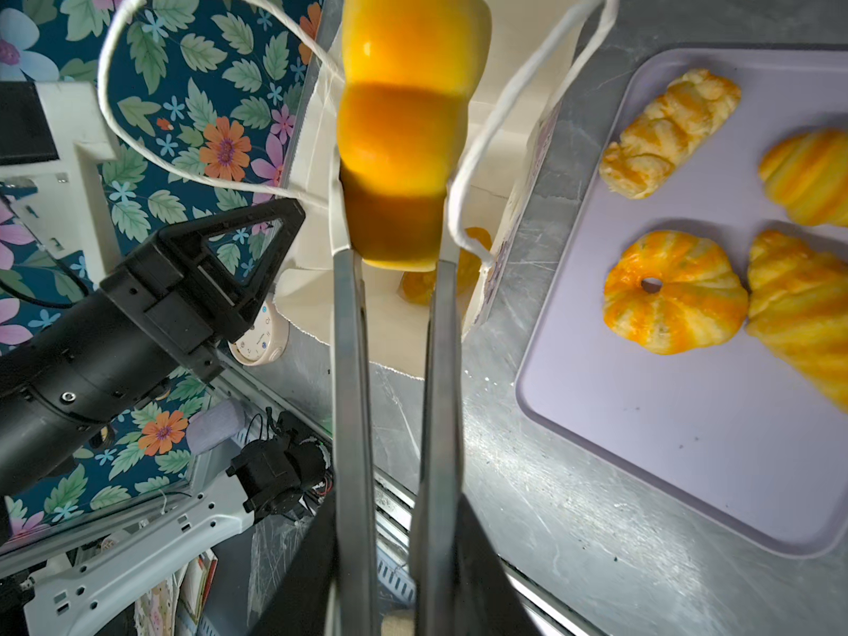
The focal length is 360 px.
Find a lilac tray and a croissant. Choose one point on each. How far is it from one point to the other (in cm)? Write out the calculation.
Lilac tray: at (713, 422), depth ~ 33.3 cm
Croissant: at (674, 124), depth ~ 32.0 cm
Offset in the image plane ~ 26.0 cm
Depth offset = 33.3 - 32.0 = 1.3 cm
Total distance = sqrt(offset in the image plane**2 + depth offset**2) = sqrt(26.0**2 + 1.3**2) = 26.0 cm
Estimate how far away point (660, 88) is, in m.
0.361
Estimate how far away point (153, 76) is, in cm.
50.9
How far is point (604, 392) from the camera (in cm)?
37.8
